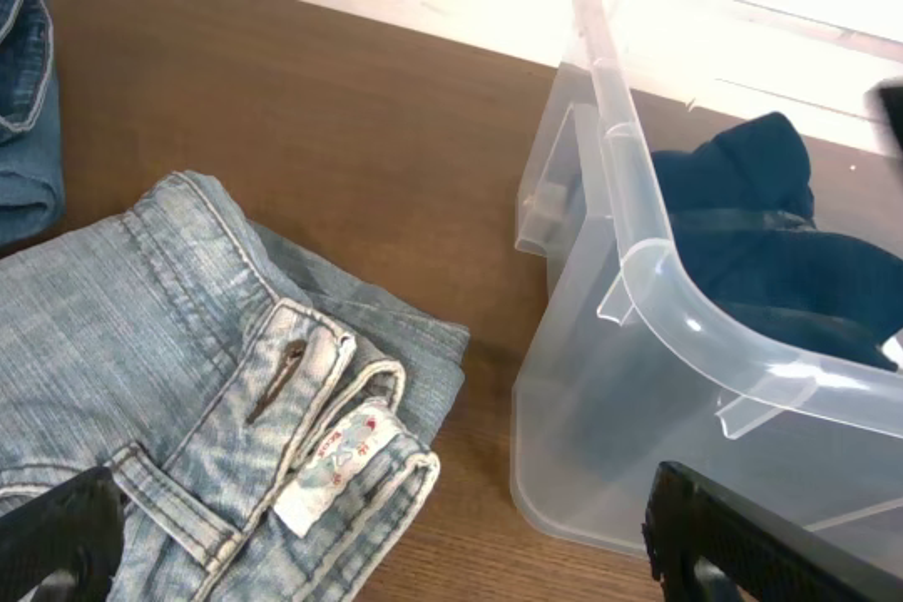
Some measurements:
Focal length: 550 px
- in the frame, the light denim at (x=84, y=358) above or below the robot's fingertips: above
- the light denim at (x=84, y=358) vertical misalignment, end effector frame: down: 1.1 inches
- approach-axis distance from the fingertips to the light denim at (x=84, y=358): 3.6 inches
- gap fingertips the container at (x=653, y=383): 3.6 inches
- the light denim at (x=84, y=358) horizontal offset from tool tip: left: 4.2 inches
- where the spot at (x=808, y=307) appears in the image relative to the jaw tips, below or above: above
